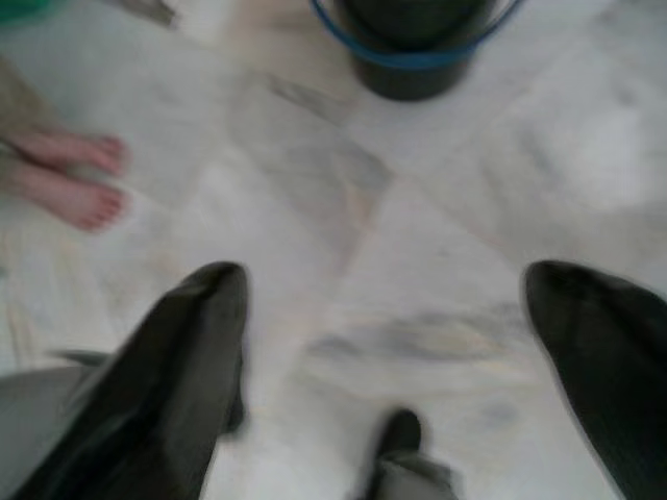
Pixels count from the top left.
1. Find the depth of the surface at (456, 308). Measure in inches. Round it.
26 in
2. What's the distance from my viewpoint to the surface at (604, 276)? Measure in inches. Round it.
3 in
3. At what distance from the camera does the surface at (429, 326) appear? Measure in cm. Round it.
66 cm
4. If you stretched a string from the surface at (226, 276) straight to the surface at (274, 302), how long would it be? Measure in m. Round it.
0.63 m
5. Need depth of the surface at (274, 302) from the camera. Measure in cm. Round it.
70 cm
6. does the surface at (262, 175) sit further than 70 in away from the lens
no
